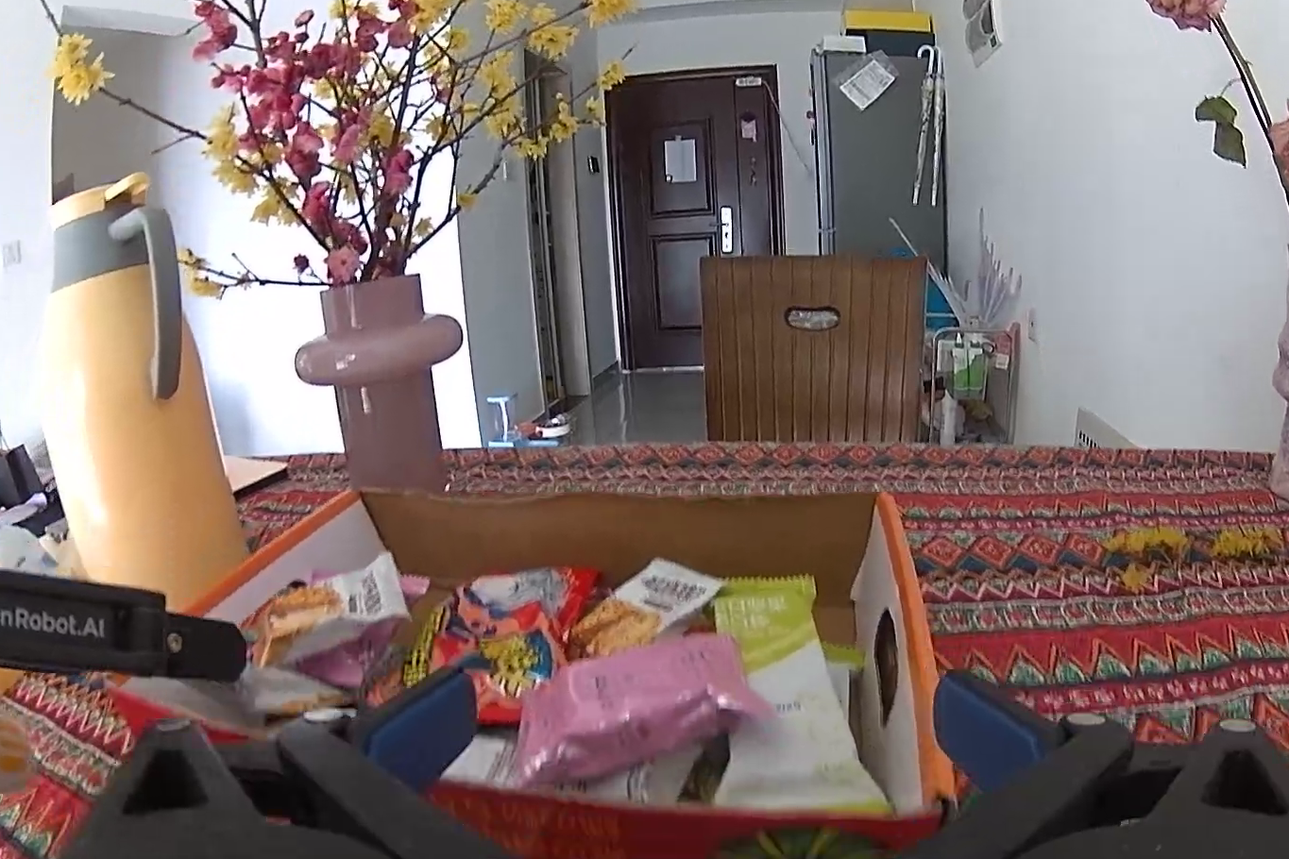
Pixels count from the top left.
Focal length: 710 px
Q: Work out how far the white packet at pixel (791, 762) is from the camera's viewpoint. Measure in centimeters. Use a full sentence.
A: The distance from the camera to the white packet at pixel (791, 762) is 22.0 centimeters.
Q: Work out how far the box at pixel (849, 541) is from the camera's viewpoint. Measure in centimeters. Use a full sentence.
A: The distance from the camera to the box at pixel (849, 541) is 37.8 centimeters.
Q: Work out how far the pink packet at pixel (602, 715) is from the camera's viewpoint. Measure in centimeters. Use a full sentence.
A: The distance from the camera to the pink packet at pixel (602, 715) is 22.0 centimeters.
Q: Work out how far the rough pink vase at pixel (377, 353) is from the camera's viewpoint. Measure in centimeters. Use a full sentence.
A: The distance from the camera to the rough pink vase at pixel (377, 353) is 50.2 centimeters.
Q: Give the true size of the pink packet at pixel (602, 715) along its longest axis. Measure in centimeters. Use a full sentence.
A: The real-world length of the pink packet at pixel (602, 715) comes to approximately 8.4 centimeters.
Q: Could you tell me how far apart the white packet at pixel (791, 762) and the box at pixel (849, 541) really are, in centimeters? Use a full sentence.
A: The box at pixel (849, 541) lies at a distance from the white packet at pixel (791, 762) of about 17.9 centimeters.
